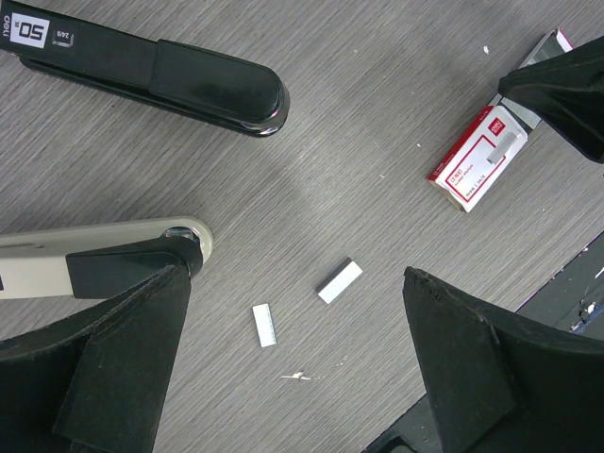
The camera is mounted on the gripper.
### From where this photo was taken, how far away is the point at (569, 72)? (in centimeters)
19.7 cm

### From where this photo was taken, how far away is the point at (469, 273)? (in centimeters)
30.1 cm

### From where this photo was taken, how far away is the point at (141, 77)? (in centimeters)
17.4 cm

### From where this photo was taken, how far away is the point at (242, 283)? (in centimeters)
26.6 cm

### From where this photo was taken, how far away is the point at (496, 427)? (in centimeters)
8.1 cm

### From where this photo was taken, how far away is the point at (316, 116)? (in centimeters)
24.8 cm

